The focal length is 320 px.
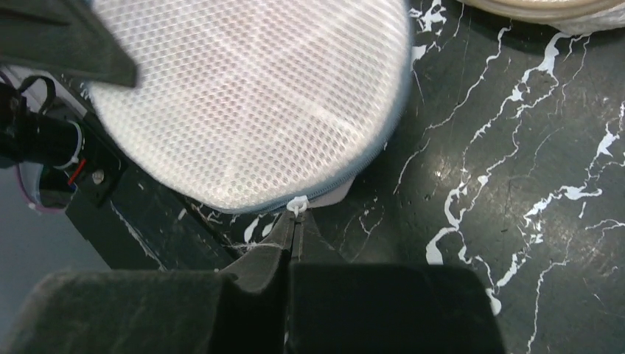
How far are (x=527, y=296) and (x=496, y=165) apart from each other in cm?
9.5

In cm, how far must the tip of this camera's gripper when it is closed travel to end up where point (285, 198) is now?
3.8

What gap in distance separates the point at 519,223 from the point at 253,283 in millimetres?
231

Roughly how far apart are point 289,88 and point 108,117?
9.5 cm

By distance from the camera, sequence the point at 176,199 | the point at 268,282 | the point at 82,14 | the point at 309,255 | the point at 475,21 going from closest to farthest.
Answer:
the point at 268,282 < the point at 309,255 < the point at 82,14 < the point at 475,21 < the point at 176,199

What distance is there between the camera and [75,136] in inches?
16.17

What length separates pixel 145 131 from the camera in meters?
0.17

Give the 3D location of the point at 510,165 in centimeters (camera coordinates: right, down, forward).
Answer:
(14.7, -1.1, 23.6)

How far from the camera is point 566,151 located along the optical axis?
0.22 metres

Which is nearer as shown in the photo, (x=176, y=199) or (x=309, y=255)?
(x=309, y=255)

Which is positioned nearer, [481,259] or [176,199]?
[481,259]

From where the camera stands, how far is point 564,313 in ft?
0.69

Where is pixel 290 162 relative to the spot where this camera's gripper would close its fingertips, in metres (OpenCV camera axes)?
(-0.005, -0.028, 0.031)

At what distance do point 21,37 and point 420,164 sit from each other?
25.4 cm

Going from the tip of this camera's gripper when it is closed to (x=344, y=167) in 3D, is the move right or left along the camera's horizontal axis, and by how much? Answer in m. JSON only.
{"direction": "right", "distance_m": 0.025}

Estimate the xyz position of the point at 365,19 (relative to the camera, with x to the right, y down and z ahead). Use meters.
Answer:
(0.027, -0.081, 0.160)

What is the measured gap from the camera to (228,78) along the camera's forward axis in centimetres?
16.8

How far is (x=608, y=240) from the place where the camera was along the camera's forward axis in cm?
20.8

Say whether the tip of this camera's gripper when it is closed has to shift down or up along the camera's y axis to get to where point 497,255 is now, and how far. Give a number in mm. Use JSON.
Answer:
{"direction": "down", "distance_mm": 37}

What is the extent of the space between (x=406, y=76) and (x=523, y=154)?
0.13m

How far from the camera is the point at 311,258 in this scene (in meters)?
0.09

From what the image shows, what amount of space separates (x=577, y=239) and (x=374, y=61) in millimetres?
186

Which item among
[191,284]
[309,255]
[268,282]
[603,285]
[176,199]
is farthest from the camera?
[176,199]

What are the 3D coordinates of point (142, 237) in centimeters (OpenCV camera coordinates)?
(-19.7, 6.6, 36.7)

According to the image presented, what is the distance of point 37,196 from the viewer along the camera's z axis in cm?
45.5

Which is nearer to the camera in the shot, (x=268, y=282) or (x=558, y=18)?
(x=268, y=282)

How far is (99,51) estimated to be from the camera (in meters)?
0.15
